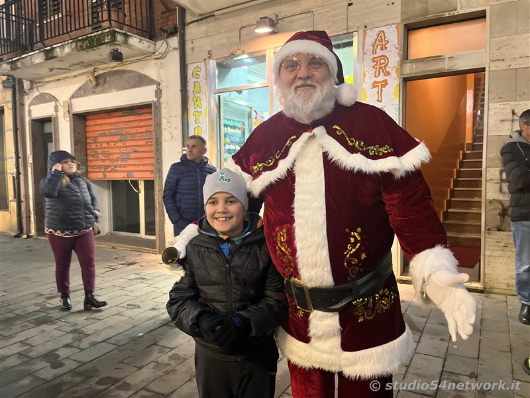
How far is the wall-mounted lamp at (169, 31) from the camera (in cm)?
732.8
